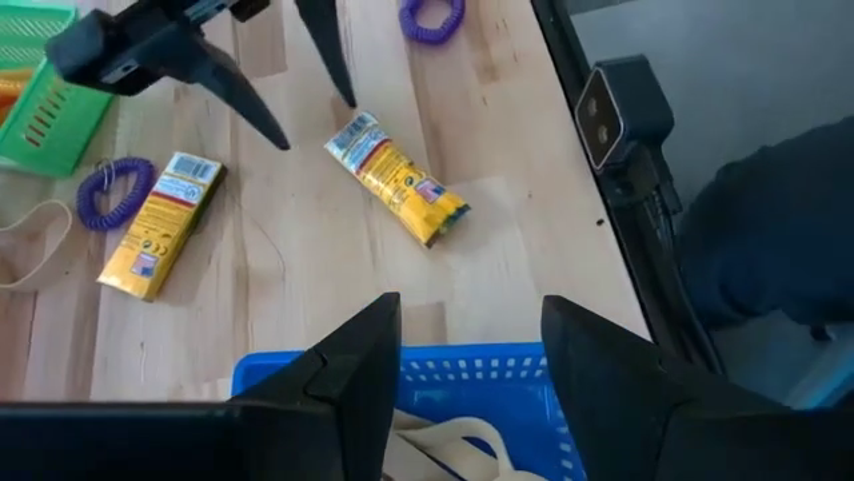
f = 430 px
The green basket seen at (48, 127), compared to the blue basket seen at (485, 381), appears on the left side in the image.
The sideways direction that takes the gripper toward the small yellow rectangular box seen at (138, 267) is left.
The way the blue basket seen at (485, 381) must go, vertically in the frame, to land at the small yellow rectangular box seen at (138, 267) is up.
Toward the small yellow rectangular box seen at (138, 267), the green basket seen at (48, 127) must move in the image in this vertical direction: down.
